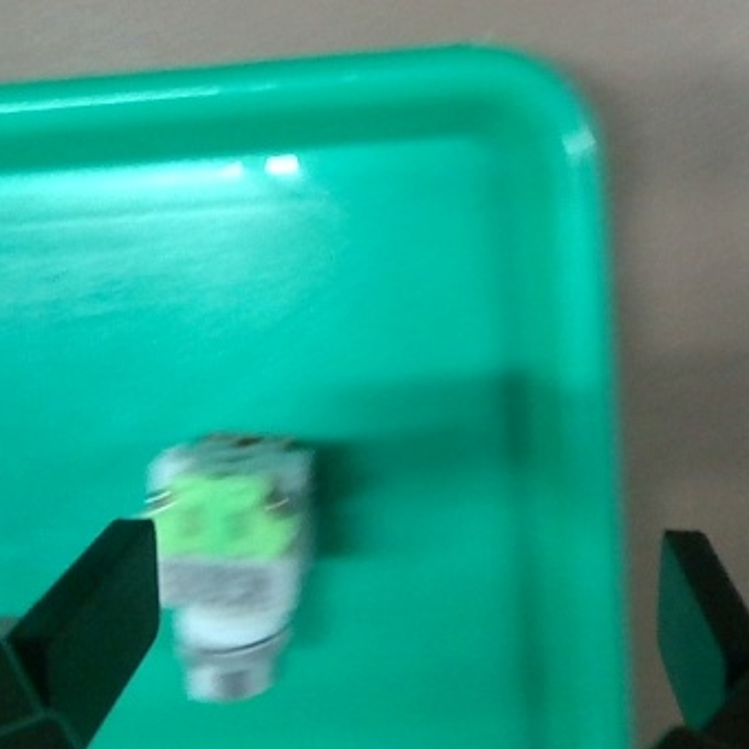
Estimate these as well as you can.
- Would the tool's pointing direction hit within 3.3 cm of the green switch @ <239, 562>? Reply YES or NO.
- NO
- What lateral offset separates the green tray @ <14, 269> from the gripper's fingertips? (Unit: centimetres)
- 10.9 cm left
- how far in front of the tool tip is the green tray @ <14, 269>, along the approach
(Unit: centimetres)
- 6.6 cm
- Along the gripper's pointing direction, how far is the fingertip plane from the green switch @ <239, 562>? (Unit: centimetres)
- 4.0 cm
